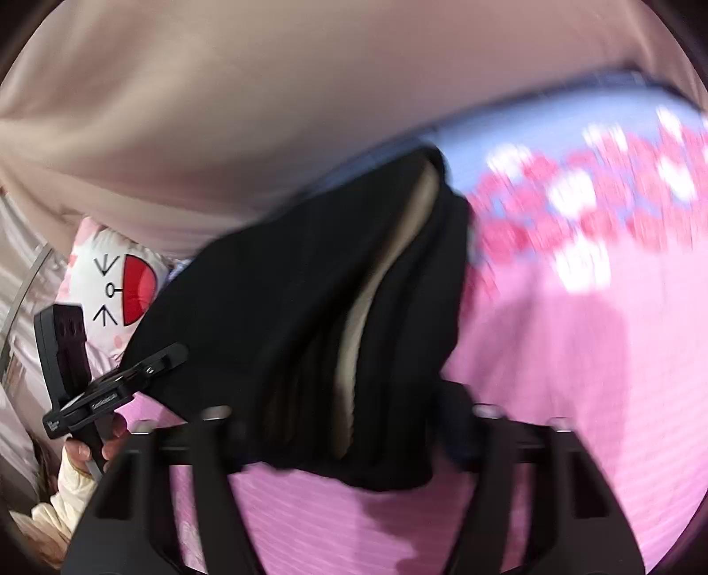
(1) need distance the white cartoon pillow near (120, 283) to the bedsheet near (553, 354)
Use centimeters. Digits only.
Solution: 82
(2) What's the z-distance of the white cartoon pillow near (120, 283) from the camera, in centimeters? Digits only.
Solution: 52
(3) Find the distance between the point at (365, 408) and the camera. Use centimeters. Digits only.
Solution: 9
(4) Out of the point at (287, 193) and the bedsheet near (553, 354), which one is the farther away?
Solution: point at (287, 193)
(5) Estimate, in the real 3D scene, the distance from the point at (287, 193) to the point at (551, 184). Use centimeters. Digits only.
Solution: 28
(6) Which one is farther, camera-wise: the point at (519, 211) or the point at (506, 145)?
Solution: point at (506, 145)
